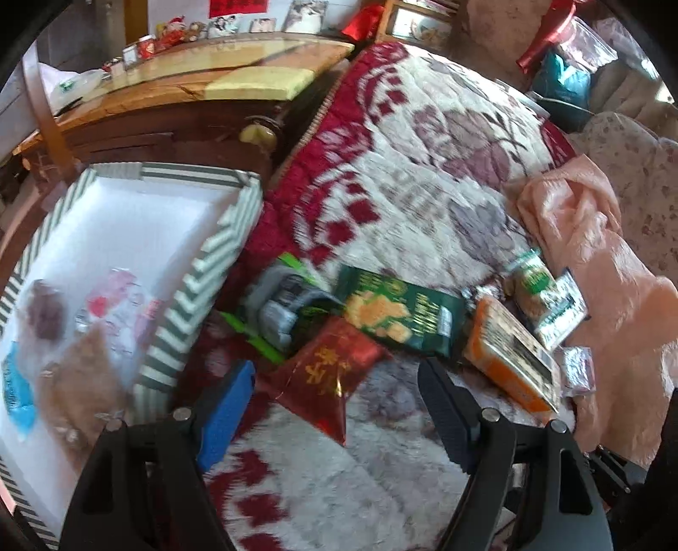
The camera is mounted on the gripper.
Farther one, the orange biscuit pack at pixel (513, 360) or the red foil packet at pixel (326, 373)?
the orange biscuit pack
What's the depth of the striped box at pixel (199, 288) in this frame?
12.8 cm
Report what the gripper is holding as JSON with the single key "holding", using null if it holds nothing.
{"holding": null}
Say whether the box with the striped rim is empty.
No, it isn't.
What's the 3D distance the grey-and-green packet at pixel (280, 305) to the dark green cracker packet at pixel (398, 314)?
7.6 cm
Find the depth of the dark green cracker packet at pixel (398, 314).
16.3 cm
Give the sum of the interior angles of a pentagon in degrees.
The interior angles of a pentagon add up to 540 degrees.
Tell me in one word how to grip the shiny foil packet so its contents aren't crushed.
Gently
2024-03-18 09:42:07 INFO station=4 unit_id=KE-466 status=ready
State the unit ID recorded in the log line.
The unit ID is KE-466.
